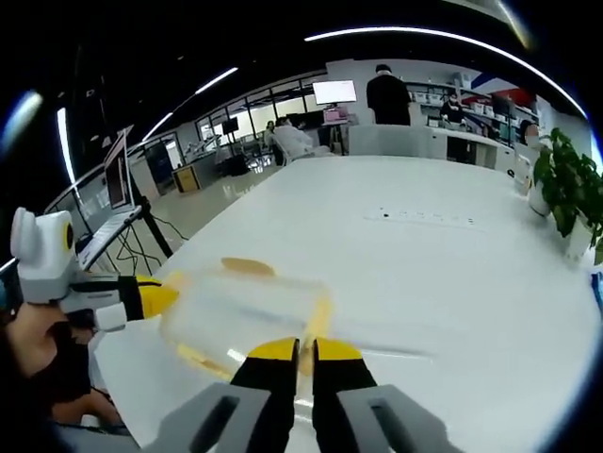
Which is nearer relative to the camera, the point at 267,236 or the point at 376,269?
the point at 376,269

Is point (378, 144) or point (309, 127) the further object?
point (309, 127)

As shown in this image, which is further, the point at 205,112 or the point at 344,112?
the point at 205,112

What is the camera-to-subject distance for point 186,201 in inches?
138.94

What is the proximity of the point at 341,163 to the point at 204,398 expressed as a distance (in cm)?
90.3

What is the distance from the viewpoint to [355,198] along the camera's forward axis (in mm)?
502

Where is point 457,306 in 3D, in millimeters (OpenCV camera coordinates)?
(208, 86, 196)

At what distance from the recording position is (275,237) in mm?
421

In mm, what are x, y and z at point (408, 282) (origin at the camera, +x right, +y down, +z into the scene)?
(153, 59, 253)

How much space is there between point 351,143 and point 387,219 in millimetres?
678

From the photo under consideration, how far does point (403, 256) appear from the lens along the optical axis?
11.74 inches

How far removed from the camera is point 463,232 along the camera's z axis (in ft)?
1.00

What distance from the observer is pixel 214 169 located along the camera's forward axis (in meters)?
4.17

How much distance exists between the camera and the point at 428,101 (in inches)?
108.28

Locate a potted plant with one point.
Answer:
(565, 193)

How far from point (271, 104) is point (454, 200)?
536.0 centimetres

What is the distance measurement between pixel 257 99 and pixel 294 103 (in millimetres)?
1039

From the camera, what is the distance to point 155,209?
386.8 centimetres
